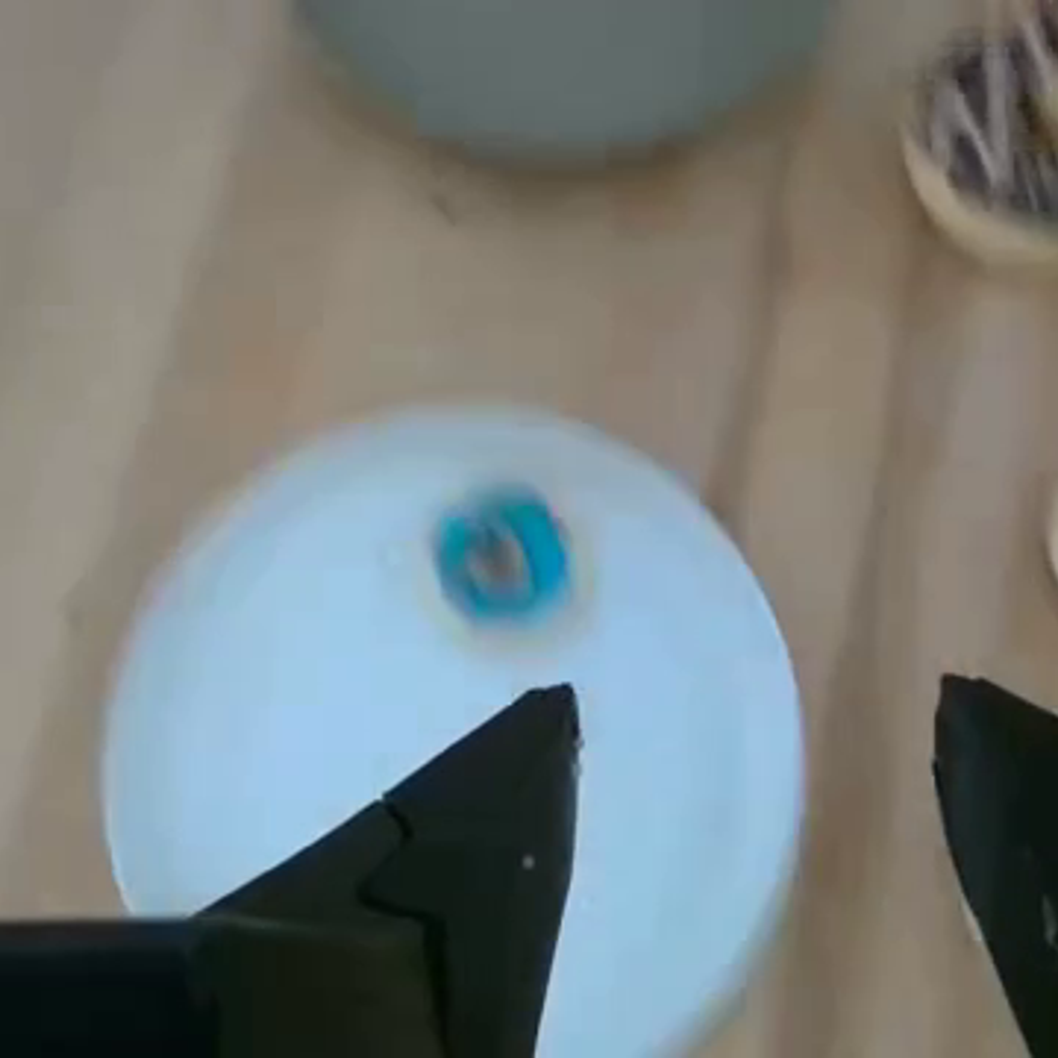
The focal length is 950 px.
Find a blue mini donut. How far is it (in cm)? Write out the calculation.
Pixel: (501, 553)
Edge pixels: (436, 565), (564, 549)
Size in the image = sqrt((564 - 436)**2 + (565 - 549)**2) = 129 px
Real size ~ 3.8 cm
Depth = focal length * real size / size in the image = 950 * 3.8 / 129 = 28.0 cm
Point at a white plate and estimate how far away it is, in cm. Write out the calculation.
Pixel: (304, 768)
Edge pixels: (151, 596), (800, 824)
Size in the image = sqrt((800 - 151)**2 + (824 - 596)**2) = 688 px
Real size ~ 19.5 cm
Depth = focal length * real size / size in the image = 950 * 19.5 / 688 = 26.9 cm
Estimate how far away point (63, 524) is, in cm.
29.8
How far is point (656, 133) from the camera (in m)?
0.310
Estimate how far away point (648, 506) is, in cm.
28.3
